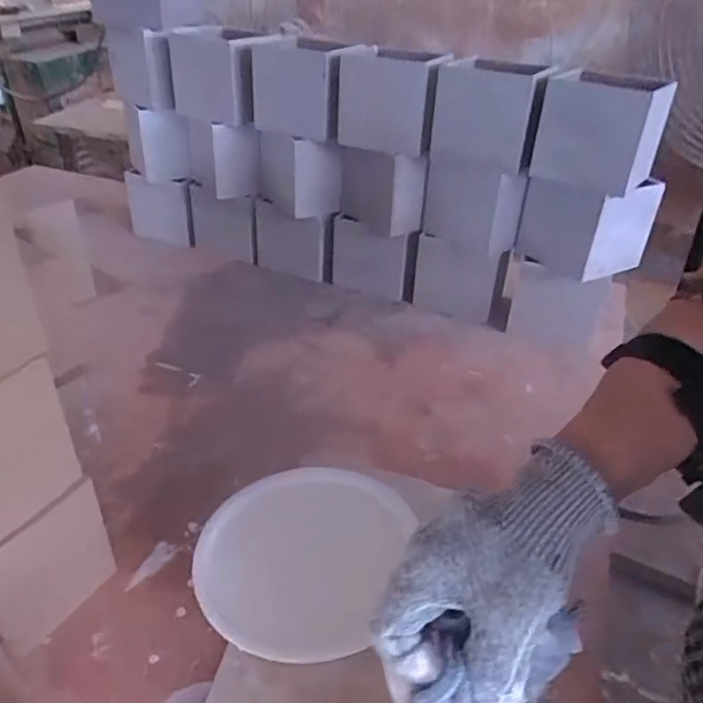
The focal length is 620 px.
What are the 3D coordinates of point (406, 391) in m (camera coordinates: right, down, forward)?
(0.067, 0.048, 0.747)

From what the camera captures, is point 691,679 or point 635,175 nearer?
point 691,679

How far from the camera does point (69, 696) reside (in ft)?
1.426

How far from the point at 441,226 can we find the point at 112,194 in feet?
2.524

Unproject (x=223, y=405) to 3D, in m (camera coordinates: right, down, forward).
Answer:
(-0.147, 0.062, 0.711)

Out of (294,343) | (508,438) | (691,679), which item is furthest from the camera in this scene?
(294,343)

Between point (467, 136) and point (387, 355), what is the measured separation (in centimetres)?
29.0

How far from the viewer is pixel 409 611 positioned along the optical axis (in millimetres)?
294

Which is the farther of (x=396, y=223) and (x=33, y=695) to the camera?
(x=396, y=223)

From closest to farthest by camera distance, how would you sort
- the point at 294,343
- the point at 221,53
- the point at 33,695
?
the point at 33,695 < the point at 294,343 < the point at 221,53

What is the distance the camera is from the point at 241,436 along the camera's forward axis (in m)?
0.664

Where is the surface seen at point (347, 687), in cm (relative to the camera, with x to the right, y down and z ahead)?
(-0.3, 23.8, 43.9)

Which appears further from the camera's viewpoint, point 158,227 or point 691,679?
point 158,227

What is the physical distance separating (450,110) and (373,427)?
0.386 metres

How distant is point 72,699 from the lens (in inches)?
17.06

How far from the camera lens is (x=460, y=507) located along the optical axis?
12.09 inches

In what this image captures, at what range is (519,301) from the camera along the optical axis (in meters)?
0.809

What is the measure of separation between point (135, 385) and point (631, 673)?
3.557 ft

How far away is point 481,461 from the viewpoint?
0.639m

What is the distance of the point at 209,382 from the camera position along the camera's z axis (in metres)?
0.742

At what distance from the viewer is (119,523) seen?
56.7cm

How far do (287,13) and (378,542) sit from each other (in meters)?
2.466

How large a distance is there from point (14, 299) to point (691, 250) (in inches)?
51.69
